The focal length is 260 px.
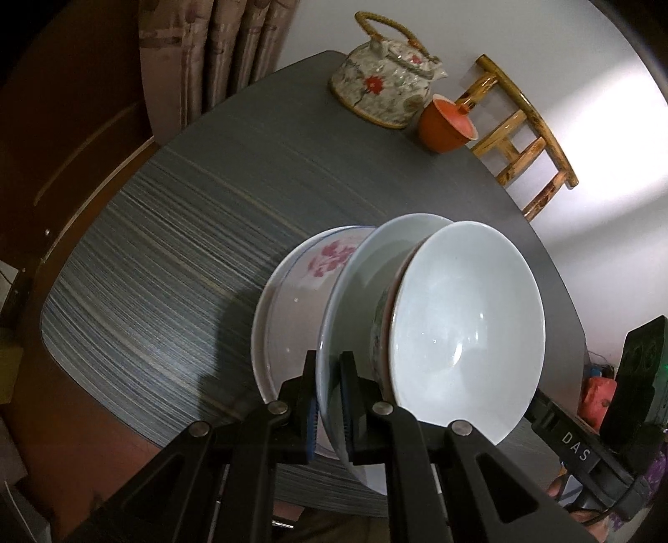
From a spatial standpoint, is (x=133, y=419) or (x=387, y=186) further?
(x=387, y=186)

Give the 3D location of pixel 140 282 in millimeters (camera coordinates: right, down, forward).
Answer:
(-141, -4, 153)

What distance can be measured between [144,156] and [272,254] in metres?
0.841

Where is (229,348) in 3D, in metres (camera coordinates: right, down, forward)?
(-0.072, 0.044, 0.171)

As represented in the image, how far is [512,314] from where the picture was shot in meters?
0.127

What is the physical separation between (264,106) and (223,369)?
0.896 feet

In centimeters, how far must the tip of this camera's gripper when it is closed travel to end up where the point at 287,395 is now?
4.5

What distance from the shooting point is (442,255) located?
0.113 metres

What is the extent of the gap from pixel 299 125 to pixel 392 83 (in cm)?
12.9

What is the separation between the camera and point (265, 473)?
5.1 cm

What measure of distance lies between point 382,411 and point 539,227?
89.0 centimetres

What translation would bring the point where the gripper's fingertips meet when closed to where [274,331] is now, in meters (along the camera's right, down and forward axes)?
(-0.033, -0.008, 0.019)

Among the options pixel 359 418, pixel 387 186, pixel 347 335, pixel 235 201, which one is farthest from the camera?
pixel 387 186

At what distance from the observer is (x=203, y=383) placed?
0.517 feet

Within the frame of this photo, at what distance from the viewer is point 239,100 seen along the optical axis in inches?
8.69

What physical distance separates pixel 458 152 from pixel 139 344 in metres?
0.523

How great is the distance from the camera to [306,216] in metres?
0.220

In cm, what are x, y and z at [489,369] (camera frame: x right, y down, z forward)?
(9.8, 5.0, 12.8)

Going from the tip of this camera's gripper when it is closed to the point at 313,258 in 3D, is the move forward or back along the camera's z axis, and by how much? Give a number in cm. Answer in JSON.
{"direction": "forward", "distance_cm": 2.7}

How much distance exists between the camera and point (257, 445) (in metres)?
0.060

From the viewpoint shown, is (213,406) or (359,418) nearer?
(359,418)

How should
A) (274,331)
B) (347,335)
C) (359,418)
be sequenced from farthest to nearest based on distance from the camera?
(274,331) > (347,335) > (359,418)

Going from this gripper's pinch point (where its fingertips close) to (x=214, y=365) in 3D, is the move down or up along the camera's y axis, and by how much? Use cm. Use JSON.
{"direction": "down", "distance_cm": 2.1}

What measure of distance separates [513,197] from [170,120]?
3.444 feet

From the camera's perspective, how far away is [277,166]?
0.220m

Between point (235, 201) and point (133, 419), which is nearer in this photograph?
point (133, 419)

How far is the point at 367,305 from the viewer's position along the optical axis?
115 mm
